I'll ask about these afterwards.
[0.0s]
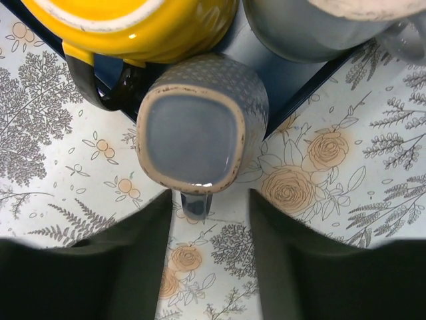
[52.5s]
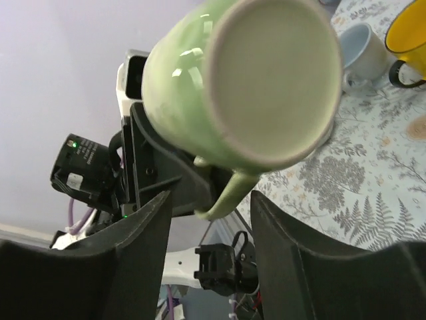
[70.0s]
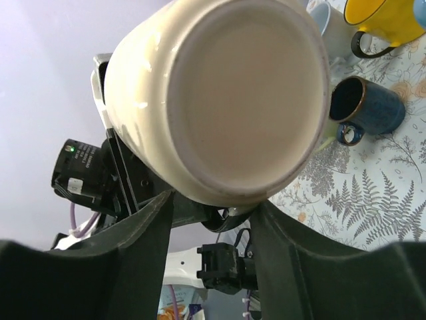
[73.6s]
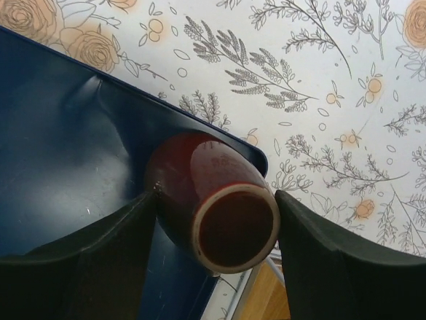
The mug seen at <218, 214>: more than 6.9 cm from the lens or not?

yes

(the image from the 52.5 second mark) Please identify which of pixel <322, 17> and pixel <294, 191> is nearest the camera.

pixel <322, 17>

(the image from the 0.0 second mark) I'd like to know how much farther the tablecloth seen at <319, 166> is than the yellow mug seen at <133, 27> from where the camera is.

9.4 cm

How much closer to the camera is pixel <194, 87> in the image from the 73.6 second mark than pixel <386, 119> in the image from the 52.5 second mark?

23.6 cm

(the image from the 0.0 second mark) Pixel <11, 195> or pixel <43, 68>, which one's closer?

pixel <43, 68>

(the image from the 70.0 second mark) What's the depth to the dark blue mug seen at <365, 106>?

31.4 cm

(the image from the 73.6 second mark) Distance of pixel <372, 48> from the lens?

22.2 cm

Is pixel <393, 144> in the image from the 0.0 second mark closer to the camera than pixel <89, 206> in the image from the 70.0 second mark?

yes

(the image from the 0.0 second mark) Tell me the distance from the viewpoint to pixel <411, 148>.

17.4 cm

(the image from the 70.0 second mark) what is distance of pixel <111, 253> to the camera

6.4 cm

